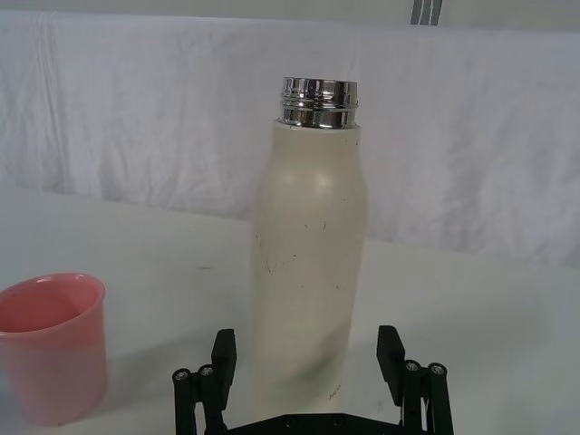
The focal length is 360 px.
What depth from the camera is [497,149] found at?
0.534 metres

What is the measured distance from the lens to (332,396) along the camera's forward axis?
230 millimetres

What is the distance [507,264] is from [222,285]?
409mm

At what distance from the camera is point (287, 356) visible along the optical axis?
20.4 centimetres

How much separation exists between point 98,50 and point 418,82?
531 millimetres

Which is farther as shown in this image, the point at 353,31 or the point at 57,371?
the point at 353,31

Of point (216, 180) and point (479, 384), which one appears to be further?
point (216, 180)

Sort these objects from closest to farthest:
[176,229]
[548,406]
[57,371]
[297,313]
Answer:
1. [297,313]
2. [57,371]
3. [548,406]
4. [176,229]

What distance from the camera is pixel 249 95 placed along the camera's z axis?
58.0 cm

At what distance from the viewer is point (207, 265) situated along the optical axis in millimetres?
457

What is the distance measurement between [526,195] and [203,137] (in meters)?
0.534

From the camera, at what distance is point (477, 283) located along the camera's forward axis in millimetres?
458

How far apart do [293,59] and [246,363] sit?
44.9cm

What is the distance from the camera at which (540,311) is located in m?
0.405

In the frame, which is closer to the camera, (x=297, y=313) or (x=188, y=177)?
(x=297, y=313)

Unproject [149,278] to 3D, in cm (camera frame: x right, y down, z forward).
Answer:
(-16.9, 6.6, 42.2)

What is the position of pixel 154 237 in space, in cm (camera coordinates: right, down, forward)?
(-20.5, 2.2, 52.9)

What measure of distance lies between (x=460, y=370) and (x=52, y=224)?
58.9 cm

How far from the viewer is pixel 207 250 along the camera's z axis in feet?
1.637

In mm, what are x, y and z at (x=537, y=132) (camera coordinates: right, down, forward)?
(358, -132, 516)

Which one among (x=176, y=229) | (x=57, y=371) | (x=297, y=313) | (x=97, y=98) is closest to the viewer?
(x=297, y=313)

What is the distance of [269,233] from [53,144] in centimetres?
69.1

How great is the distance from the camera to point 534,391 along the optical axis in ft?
0.961
